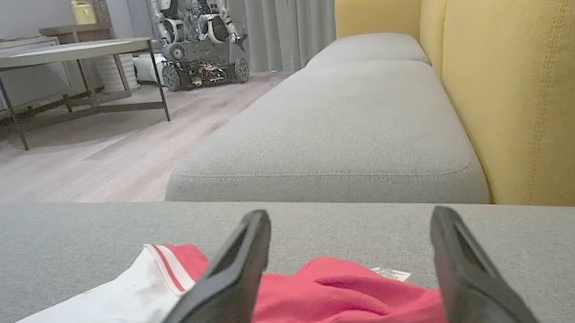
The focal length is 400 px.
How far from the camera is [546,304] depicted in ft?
0.824

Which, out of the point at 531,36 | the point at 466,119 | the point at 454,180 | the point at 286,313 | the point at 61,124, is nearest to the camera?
the point at 286,313

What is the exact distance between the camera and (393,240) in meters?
0.357

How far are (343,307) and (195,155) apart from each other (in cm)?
59.6

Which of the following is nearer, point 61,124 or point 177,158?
point 177,158

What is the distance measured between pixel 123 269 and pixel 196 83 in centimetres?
320.8

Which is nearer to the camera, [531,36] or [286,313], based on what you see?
[286,313]

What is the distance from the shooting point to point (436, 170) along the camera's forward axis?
613 mm

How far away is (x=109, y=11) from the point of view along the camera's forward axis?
3.783 metres

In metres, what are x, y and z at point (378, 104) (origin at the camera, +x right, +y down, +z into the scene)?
(0.206, -0.128, 0.894)

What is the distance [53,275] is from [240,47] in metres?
3.320

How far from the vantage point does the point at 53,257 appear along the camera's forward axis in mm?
414

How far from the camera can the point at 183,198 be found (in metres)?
0.715

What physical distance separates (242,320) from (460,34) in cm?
113.6

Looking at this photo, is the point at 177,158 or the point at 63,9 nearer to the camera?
the point at 177,158

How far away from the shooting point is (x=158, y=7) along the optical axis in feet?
11.895

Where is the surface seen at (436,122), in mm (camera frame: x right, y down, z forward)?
(299, -79, 779)

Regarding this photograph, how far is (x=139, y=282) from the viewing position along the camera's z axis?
0.298m

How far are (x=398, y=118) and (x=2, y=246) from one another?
65.2cm

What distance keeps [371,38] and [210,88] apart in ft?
4.798

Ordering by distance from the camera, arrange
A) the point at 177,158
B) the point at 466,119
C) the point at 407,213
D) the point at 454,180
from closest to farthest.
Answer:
the point at 407,213 < the point at 454,180 < the point at 466,119 < the point at 177,158

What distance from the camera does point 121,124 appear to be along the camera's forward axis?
100.77 inches

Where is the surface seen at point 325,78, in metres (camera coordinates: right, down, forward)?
(0.117, -0.255, 1.242)
